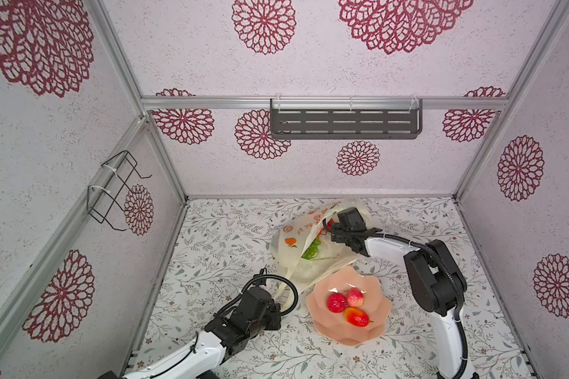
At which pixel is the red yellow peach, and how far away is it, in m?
(356, 298), 0.885 m
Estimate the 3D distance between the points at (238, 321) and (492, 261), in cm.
95.8
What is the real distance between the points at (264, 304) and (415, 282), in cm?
33.7
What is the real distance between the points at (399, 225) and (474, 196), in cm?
36.3
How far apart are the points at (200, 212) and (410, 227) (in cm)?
84.0
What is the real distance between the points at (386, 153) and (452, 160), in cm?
26.6
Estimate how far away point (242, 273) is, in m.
1.01
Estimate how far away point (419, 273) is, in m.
0.58
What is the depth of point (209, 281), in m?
0.98
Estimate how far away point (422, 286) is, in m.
0.58
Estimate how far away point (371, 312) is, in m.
0.89
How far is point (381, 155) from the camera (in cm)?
113.4
